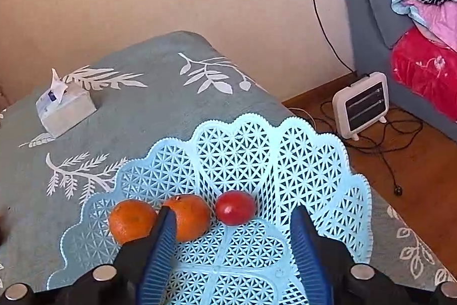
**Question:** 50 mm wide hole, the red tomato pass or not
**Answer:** yep

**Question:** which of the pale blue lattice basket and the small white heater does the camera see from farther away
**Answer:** the small white heater

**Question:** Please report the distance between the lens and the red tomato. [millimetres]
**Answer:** roughly 222 mm

